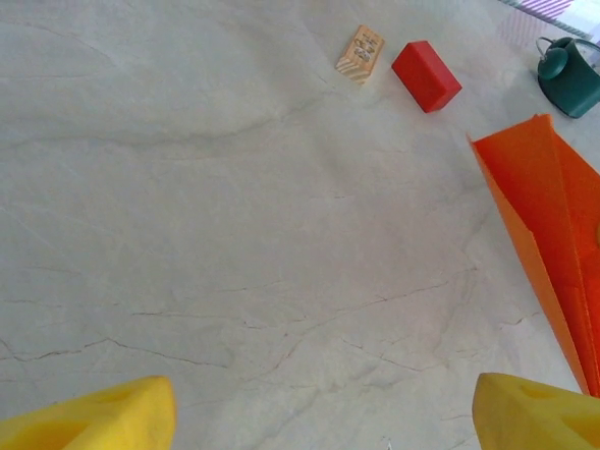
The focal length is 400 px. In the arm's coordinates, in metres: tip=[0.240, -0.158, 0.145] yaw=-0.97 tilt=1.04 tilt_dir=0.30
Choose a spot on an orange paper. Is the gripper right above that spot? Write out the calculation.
Orange paper: pixel (553, 201)
Spot straight below the gripper: (206, 434)
Error right in the image ≈ 0.160 m
Error up in the image ≈ 0.118 m
Image right, in the arm's axes = (cos(yaw), sin(yaw)) = (cos(-0.97), sin(-0.97)) = (0.565, -0.825)
Image up, in the arm's axes = (-sin(yaw), cos(yaw)) = (0.825, 0.565)
Move = error right × image right + error up × image up = 0.160 × (0.565, -0.825) + 0.118 × (0.825, 0.565) = (0.188, -0.065) m
Target = tip + move = (0.240, -0.158) + (0.188, -0.065) = (0.428, -0.223) m
Length of the move = √(0.188² + (-0.065)²) = 0.199 m
Lined up (within 0.02 m)? 0.199 ≥ 0.02, so no
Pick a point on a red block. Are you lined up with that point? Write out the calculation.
Red block: pixel (420, 68)
Spot straight below the gripper: (206, 434)
Error right in the image ≈ 0.145 m
Error up in the image ≈ 0.304 m
Image right, in the arm's axes = (cos(yaw), sin(yaw)) = (cos(-0.97), sin(-0.97)) = (0.565, -0.825)
Image up, in the arm's axes = (-sin(yaw), cos(yaw)) = (0.825, 0.565)
Move = error right × image right + error up × image up = 0.145 × (0.565, -0.825) + 0.304 × (0.825, 0.565) = (0.333, 0.052) m
Target = tip + move = (0.240, -0.158) + (0.333, 0.052) = (0.573, -0.106) m
Length of the move = √(0.333² + 0.052²) = 0.337 m
Lined up (within 0.02 m)? 0.337 ≥ 0.02, so no
